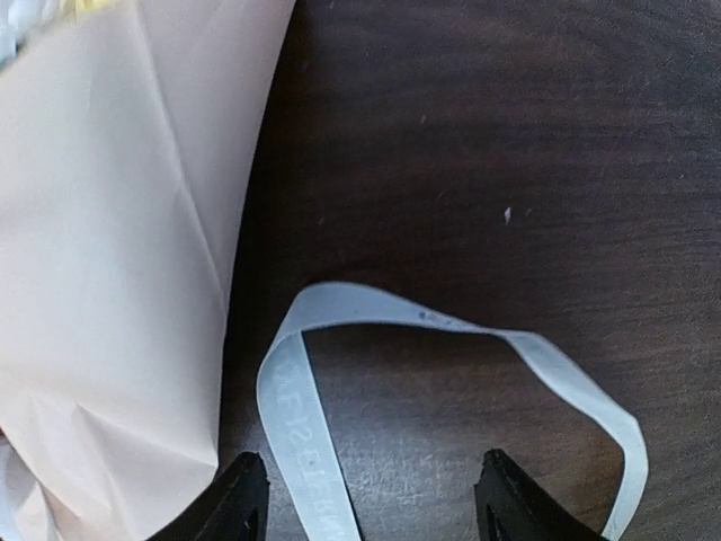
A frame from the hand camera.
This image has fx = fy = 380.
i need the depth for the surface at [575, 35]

13.5 cm

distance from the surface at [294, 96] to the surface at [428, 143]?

5.7 cm

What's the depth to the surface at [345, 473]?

14.2 cm

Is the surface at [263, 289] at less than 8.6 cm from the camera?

no

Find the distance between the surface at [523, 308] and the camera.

13.8 cm

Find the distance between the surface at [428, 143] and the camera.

13.9 cm

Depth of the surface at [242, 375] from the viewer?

14.4 cm

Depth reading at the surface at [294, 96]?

14.2 cm

